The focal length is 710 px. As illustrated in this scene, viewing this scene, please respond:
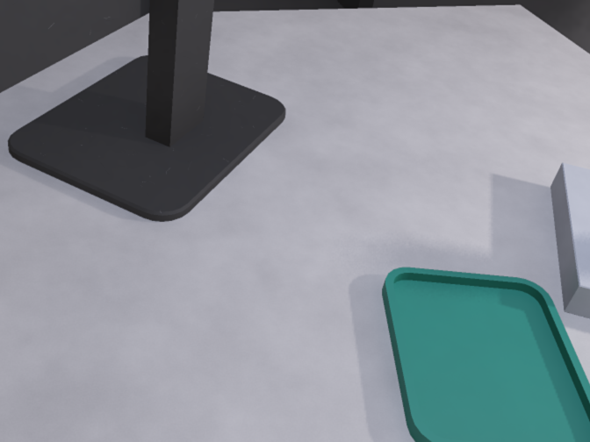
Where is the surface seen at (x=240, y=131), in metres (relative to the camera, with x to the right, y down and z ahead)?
(-0.049, -0.080, 0.634)

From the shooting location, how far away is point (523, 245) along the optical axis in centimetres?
58.9

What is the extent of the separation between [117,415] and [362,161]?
33.7 cm

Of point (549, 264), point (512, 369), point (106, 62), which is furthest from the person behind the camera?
point (106, 62)

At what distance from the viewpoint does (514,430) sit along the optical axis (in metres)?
0.44

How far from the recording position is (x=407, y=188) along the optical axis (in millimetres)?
625

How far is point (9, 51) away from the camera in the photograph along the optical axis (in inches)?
16.27

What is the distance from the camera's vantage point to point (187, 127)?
615 millimetres

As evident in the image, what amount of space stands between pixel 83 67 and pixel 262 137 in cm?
20.6

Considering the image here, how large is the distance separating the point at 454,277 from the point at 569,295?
8.5 cm

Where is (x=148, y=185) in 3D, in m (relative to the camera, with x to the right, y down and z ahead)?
(-0.115, -0.028, 0.554)

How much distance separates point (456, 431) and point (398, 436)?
3.6 centimetres

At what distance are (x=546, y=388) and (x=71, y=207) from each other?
1.183ft

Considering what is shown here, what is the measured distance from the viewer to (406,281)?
526mm

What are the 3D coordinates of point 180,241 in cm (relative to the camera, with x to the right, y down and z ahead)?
(-8.5, 1.5, 52.4)

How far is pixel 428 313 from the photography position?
50.4 centimetres

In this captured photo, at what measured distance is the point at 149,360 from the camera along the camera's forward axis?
43.6 cm

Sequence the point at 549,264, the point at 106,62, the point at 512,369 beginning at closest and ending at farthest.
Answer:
the point at 512,369, the point at 549,264, the point at 106,62

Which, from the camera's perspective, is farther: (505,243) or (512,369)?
(505,243)

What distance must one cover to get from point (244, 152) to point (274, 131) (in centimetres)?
6.1

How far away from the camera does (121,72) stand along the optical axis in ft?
2.24

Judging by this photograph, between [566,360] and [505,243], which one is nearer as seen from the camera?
[566,360]
